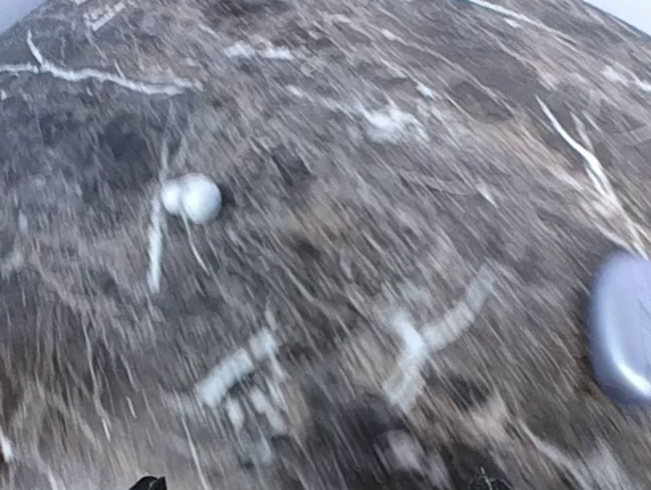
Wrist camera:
**Question:** Estimate depth: pixel (72, 484). (in cm) No need to be exact. Format: JSON
**Answer:** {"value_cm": 14}

**Question:** Estimate depth: pixel (177, 174). (in cm) No need to be exact. Format: JSON
**Answer:** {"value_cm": 22}

**Question:** Estimate depth: pixel (565, 352). (in cm) No need to be exact. Format: JSON
**Answer:** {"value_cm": 16}

